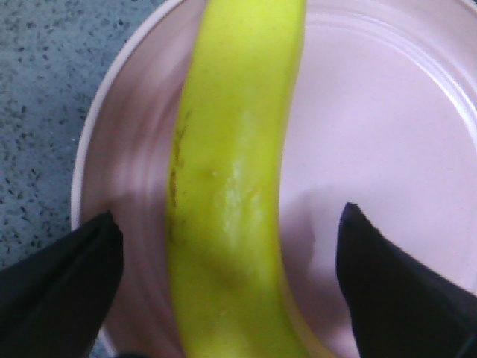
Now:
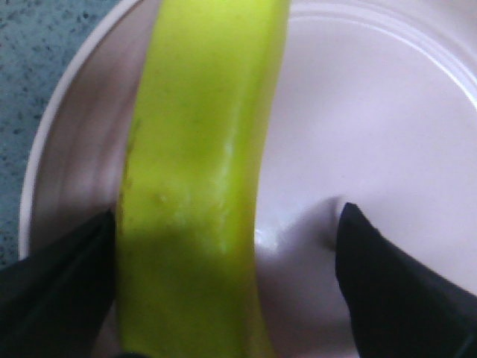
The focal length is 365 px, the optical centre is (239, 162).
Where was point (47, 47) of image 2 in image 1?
[88, 50]
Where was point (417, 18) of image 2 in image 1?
[409, 27]
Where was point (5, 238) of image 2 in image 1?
[51, 213]
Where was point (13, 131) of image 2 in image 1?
[59, 121]
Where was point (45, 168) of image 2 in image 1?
[93, 151]
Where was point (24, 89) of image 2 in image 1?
[68, 85]
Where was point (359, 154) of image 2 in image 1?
[358, 145]
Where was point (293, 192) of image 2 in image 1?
[299, 178]
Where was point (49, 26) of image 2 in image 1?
[90, 32]
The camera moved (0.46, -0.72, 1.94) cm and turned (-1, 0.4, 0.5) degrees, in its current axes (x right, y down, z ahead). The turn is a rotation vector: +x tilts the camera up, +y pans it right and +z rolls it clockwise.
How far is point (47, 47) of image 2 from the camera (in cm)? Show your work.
Same point in image 1: (88, 50)
Lens distortion: small
With the camera's turn undone = (88, 50) rotated by (1, -0.4, -0.5) degrees = (83, 44)
Parallax in x = 83 - 47 = 36 px
Pixels from centre = 83 - 239 = -156 px
Depth = (focal length · move right - pixels from centre · move ahead) / parallax = (365 · 0.46 - (-156) · 1.94) / 36 = (167.9 - (-302.64)) / 36 = 470.54 / 36 = 13.1 cm
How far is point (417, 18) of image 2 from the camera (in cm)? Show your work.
Same point in image 1: (409, 27)
Lens distortion: small
With the camera's turn undone = (409, 27) rotated by (1, -0.4, -0.5) degrees = (406, 19)
Parallax in x = 406 - 417 = -11 px
Pixels from centre = 406 - 239 = 167 px
Depth = (focal length · move right - pixels from centre · move ahead) / parallax = (365 · 0.46 - 167 · 1.94) / (-11) = (167.9 - 323.98) / (-11) = -156.08 / (-11) = 14.2 cm
